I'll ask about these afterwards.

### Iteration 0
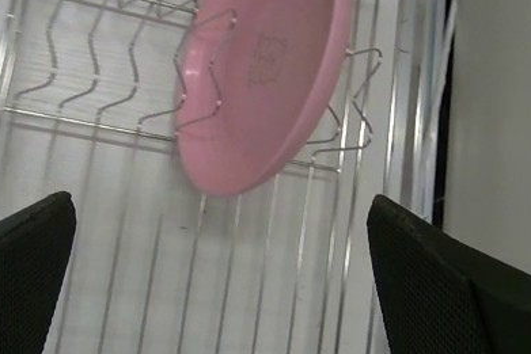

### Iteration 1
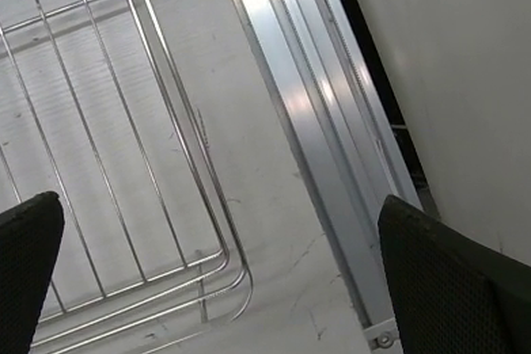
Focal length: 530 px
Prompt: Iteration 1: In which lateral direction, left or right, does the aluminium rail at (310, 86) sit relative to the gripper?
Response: right

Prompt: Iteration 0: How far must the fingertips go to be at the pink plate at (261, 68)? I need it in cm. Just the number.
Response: 22.6

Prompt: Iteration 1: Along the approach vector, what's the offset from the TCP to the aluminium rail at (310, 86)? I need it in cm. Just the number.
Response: 21.3

